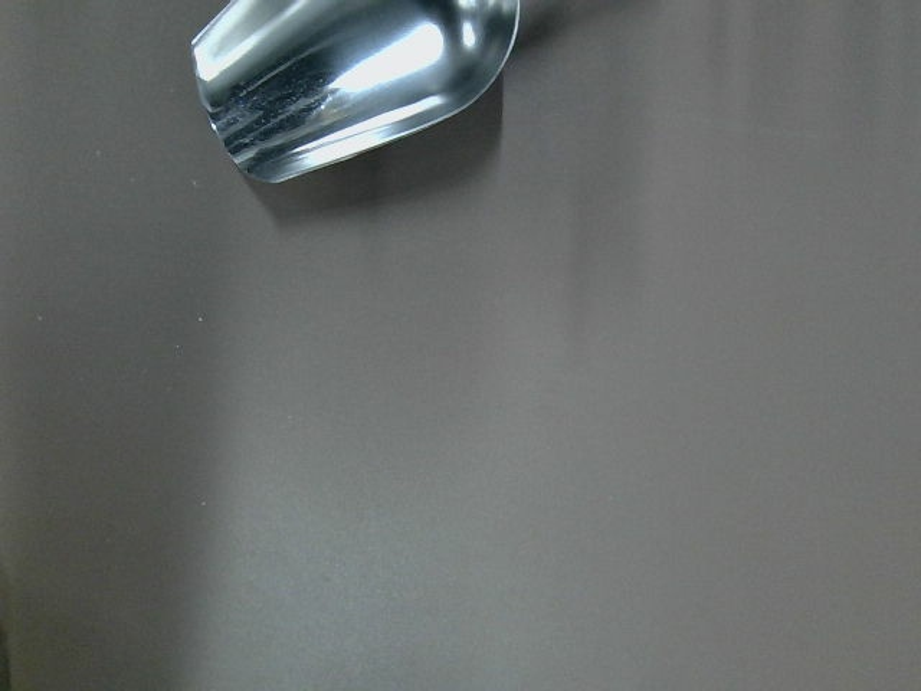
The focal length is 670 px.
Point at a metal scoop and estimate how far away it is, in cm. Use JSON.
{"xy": [311, 82], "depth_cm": 28.9}
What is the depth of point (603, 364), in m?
0.337
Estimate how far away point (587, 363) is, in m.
0.336
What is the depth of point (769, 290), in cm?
34.7
